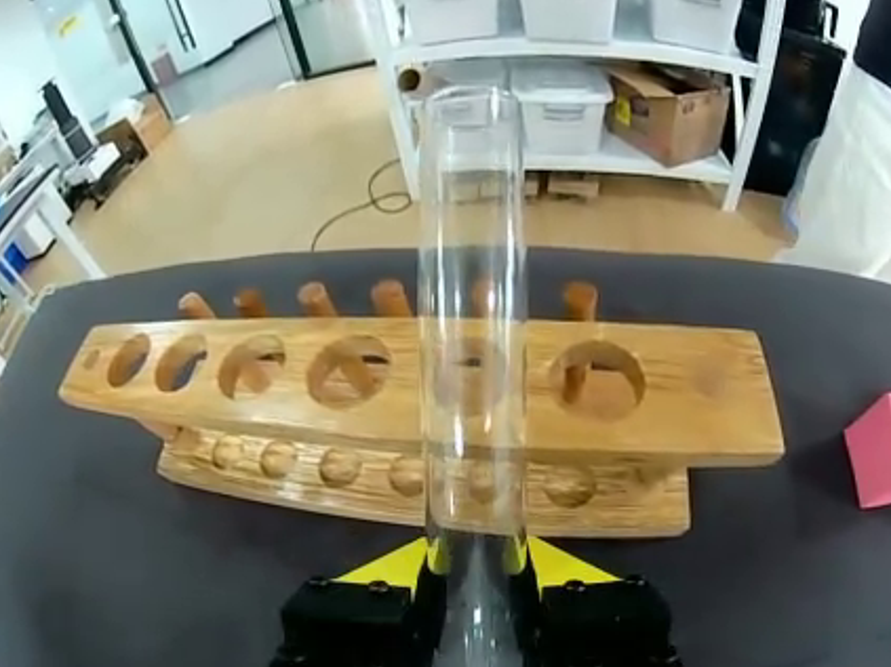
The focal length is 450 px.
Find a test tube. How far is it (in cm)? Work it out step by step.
Position in the image: (472, 253)
Opposite edges: (424, 456), (521, 456)
Size in pixels = 521 - 424 = 97 px
True size: about 2.0 cm
Depth = focal length * true size / size in pixels = 450 * 2.0 / 97 = 9.3 cm
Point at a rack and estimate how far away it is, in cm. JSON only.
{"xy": [394, 53], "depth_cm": 100.1}
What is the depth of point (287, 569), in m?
0.160
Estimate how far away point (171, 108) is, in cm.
272.4
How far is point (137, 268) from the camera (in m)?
1.584
